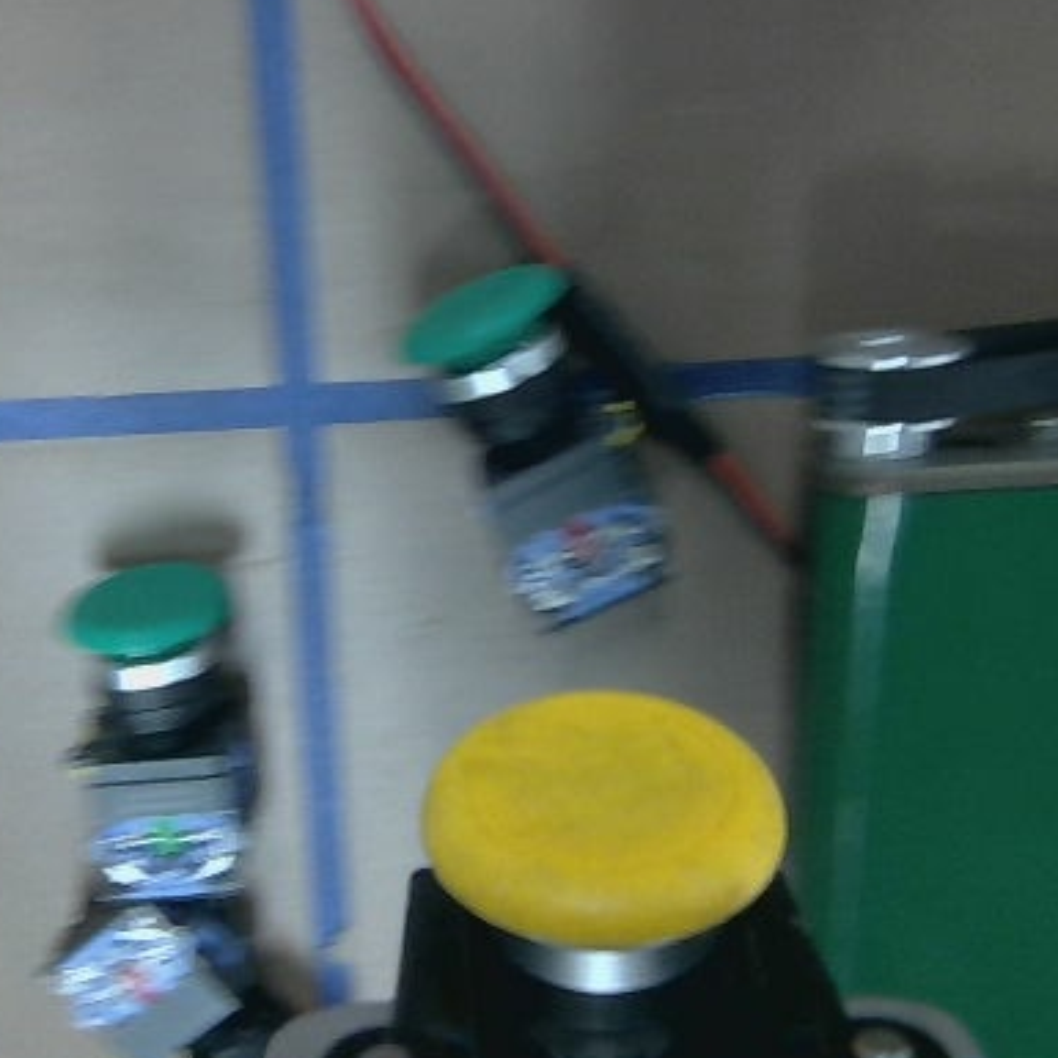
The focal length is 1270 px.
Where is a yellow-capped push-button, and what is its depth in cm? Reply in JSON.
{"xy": [600, 820], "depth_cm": 13.7}
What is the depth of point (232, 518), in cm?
31.1
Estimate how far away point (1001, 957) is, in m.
0.28
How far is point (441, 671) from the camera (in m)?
0.33
